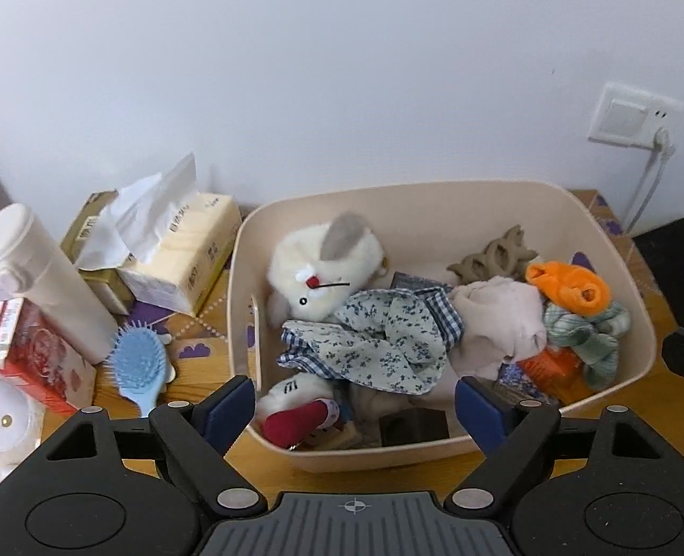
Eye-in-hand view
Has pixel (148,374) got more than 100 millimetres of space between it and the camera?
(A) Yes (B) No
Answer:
(A)
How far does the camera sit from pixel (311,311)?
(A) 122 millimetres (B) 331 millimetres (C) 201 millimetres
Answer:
(B)
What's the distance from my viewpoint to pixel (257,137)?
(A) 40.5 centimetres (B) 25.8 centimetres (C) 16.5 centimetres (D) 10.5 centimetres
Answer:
(A)
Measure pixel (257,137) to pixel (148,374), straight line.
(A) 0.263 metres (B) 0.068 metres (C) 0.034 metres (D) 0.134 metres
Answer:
(A)
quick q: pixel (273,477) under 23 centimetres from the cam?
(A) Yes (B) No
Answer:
(B)
